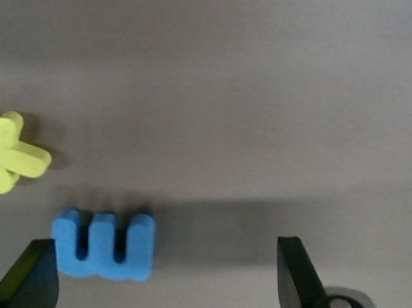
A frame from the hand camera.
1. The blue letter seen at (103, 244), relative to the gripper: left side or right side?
Left
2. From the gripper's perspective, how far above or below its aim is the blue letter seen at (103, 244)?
Up: 0.3 cm
